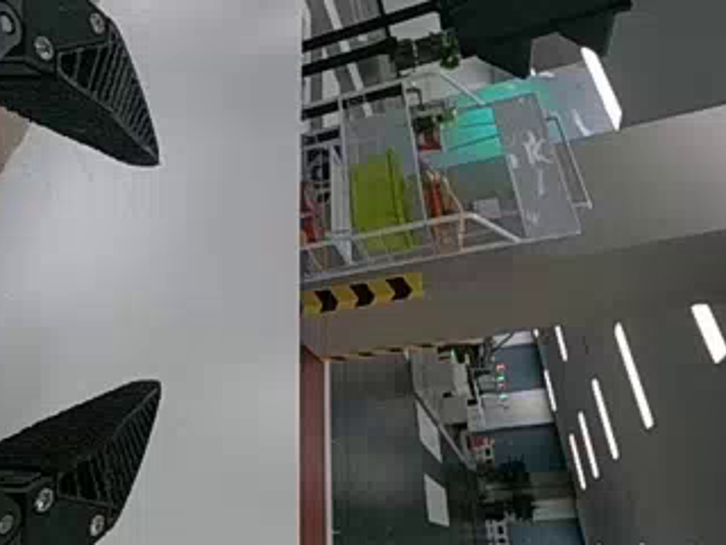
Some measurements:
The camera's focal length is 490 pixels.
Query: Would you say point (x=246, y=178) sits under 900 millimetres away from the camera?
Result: Yep.
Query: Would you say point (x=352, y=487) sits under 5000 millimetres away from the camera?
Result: Yep.
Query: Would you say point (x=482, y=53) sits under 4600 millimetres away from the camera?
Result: Yep.
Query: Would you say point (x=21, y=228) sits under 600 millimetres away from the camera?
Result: Yep.
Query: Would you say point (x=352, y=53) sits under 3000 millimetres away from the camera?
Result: Yep.
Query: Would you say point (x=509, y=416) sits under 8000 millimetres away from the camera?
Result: Nope.
